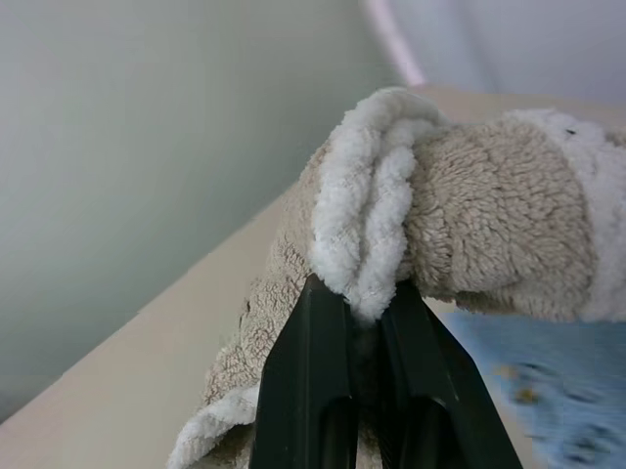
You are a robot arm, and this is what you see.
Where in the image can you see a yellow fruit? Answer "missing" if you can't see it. missing
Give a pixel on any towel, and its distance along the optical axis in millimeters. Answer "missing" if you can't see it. <488, 215>, 72 millimetres
